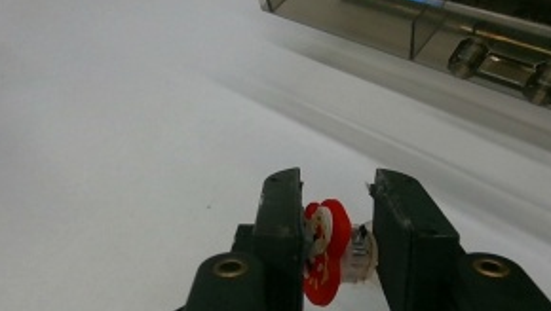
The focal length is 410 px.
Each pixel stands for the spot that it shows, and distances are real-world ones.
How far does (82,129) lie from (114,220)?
66 millimetres

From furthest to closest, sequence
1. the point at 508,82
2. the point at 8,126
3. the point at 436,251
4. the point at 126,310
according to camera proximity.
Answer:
the point at 8,126 → the point at 126,310 → the point at 508,82 → the point at 436,251

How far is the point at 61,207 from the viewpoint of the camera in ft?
0.62

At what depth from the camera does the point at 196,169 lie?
7.47 inches

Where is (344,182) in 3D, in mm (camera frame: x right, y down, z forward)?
(29, 12, 171)

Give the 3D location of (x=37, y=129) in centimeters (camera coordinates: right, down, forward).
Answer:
(-12.5, -1.3, 22.7)

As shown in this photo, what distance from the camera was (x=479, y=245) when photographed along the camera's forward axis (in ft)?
0.47

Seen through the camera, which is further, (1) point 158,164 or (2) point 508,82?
(1) point 158,164

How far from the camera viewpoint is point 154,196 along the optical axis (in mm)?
184

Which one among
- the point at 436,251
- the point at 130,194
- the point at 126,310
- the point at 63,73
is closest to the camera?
the point at 436,251

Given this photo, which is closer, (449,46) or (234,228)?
(449,46)

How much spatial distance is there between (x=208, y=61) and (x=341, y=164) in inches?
4.19

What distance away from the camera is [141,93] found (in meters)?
0.23

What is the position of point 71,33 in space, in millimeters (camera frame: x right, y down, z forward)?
(-132, -80, 282)

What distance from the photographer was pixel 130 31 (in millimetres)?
272

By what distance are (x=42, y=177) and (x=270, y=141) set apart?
4.36 inches

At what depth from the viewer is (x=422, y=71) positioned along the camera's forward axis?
0.20 meters

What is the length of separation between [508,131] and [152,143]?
16.3cm

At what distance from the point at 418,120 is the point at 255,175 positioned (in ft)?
0.26

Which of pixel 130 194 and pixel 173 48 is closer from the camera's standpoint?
pixel 130 194

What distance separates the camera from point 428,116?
0.609 feet

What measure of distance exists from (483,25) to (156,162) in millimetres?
146

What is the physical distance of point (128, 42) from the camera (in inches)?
10.39
